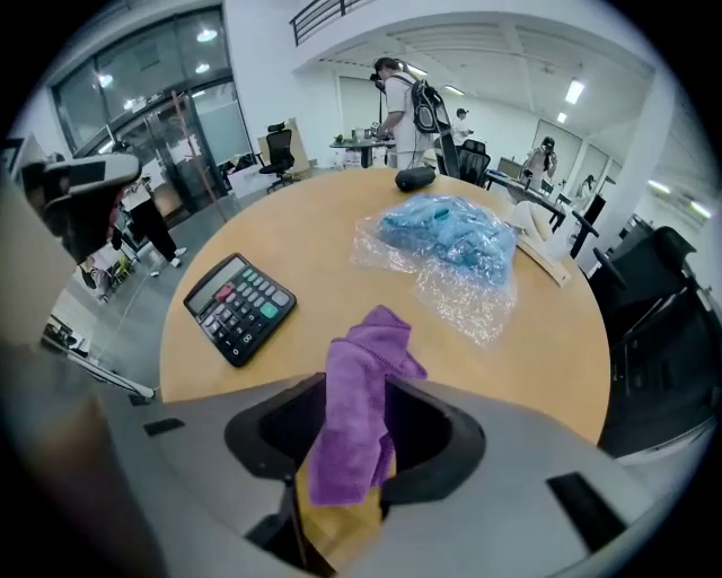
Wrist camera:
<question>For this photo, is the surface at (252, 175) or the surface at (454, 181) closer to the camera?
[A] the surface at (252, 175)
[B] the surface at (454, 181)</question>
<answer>[B] the surface at (454, 181)</answer>
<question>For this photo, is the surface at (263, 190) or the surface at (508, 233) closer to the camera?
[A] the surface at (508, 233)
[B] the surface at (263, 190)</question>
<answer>[A] the surface at (508, 233)</answer>
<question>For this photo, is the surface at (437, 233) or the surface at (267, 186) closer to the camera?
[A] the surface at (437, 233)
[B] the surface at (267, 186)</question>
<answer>[A] the surface at (437, 233)</answer>
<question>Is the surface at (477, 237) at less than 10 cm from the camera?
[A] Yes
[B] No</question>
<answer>[B] No</answer>
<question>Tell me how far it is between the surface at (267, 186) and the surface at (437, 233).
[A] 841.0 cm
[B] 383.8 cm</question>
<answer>[B] 383.8 cm</answer>
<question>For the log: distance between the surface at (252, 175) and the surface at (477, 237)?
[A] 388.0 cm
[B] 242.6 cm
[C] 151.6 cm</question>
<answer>[A] 388.0 cm</answer>
